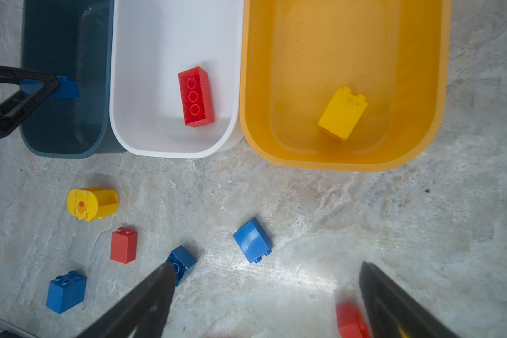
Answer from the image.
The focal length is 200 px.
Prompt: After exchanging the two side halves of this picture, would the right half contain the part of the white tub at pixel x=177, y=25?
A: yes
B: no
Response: A: yes

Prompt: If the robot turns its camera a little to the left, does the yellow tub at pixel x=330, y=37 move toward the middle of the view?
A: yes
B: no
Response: B: no

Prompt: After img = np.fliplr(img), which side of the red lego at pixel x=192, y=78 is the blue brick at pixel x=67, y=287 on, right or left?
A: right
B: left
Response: A: right

